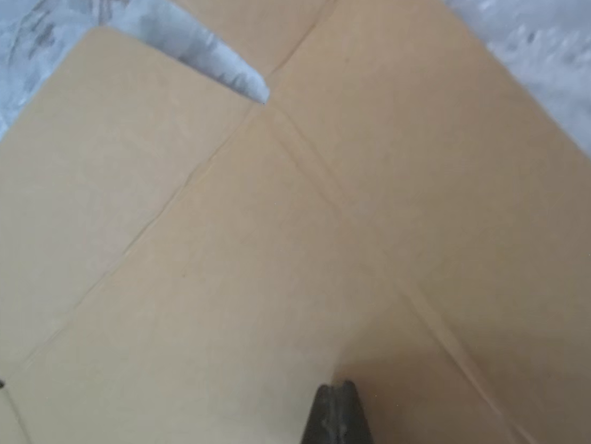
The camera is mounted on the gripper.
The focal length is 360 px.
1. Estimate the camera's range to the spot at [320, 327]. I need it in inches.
About 4.0 inches
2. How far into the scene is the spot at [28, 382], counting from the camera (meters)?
About 0.153 meters
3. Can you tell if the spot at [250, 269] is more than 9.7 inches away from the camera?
No
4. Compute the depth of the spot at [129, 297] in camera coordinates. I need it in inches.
About 5.1 inches
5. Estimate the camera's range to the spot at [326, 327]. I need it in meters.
About 0.100 meters
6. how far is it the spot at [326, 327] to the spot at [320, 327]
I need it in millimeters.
About 2 millimeters
